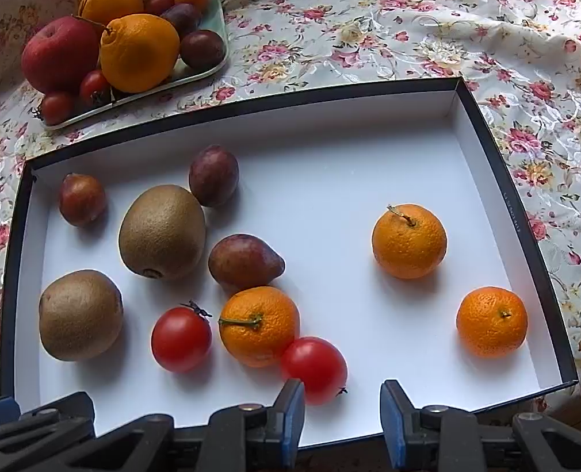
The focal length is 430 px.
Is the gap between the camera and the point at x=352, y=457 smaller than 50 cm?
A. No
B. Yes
B.
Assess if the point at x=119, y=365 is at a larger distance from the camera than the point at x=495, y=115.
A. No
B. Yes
A.
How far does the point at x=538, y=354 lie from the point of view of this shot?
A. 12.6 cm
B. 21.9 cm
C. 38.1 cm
B.
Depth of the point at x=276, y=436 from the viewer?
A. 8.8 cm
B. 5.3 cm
A.
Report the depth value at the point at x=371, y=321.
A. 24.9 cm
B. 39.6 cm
A.
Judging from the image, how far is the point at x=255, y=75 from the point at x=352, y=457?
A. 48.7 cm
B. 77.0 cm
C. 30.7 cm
C.
